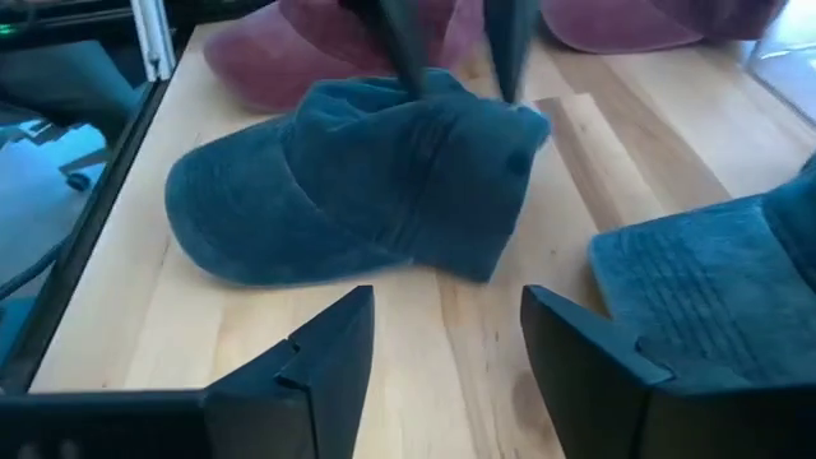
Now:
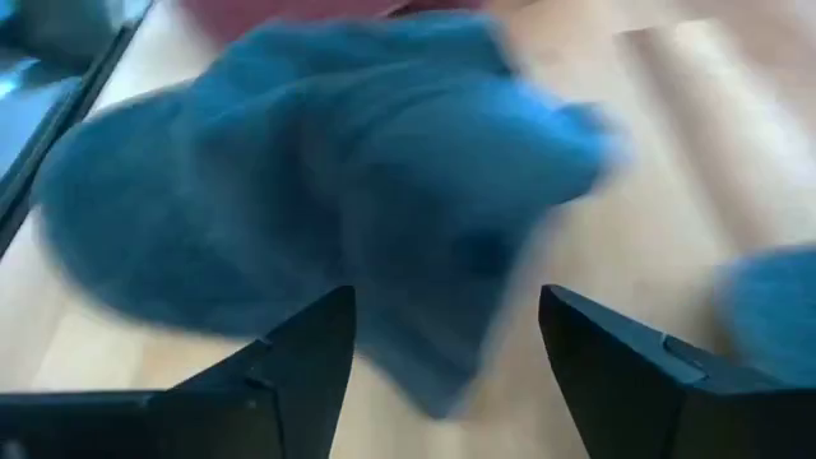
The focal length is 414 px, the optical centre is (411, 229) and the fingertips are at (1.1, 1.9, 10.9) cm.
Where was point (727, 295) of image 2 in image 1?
[597, 256]
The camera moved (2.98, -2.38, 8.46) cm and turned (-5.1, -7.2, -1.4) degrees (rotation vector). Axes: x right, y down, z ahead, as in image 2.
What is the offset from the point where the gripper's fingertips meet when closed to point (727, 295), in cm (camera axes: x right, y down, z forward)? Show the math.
Match in image 1: (597, 256)
Lens distortion: small
Without the rotation = (597, 256) rotated by (5.1, 7.2, 1.4) degrees = (663, 225)
Shift in y = 225 - 295 = -70 px
Pixels from centre = 225 - 229 = -4 px
Depth = (focal length × move down - pixels from centre × move ahead) / shift = (414 × (-2.38) - (-4) × 8.46) / (-70) = (-985.32 - (-33.84)) / (-70) = -951.48 / (-70) = 13.6 cm
Right of the camera = (x - centre x) × depth / focal length = (727 - 411) × 13.6 / 414 = 10.4 cm
Down from the camera = (y - centre y) × depth / focal length = (295 - 229) × 13.6 / 414 = 2.2 cm
Offset = (right, down, depth) - fingertips = (10.4, 2.2, 13.6) - (1.1, 1.9, 10.9) = (9.3, 0.3, 2.7) cm
Would the fingertips close on that exact spot? no
